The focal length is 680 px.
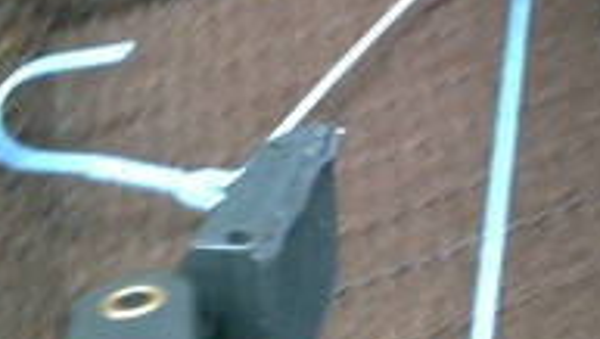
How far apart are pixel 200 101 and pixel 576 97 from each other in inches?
6.69

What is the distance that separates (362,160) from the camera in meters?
0.287

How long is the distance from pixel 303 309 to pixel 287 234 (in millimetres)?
13

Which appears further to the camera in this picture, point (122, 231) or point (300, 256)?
point (122, 231)

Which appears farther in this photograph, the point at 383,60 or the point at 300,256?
the point at 383,60

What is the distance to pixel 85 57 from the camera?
1.158ft

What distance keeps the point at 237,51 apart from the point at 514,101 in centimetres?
13.4

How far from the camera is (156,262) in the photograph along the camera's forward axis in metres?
0.286

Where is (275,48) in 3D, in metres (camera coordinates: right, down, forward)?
(-0.010, -0.058, 0.329)

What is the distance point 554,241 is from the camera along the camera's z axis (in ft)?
0.815

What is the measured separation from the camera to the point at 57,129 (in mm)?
333

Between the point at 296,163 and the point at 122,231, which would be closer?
the point at 296,163

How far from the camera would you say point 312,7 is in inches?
13.23

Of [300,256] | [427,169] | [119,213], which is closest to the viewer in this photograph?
[300,256]

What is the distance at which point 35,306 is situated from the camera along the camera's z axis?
0.271 meters

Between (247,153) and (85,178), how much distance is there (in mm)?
71

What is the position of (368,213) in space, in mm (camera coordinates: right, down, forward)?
(29, 17, 275)

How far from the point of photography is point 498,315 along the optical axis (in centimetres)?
24.0

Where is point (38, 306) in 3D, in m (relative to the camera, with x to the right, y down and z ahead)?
(-0.093, 0.050, 0.274)

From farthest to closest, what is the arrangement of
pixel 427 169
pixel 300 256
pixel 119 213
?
pixel 119 213 → pixel 427 169 → pixel 300 256

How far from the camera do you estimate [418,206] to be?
0.886 feet

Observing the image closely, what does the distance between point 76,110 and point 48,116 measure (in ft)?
0.040

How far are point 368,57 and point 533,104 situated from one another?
3.14 inches
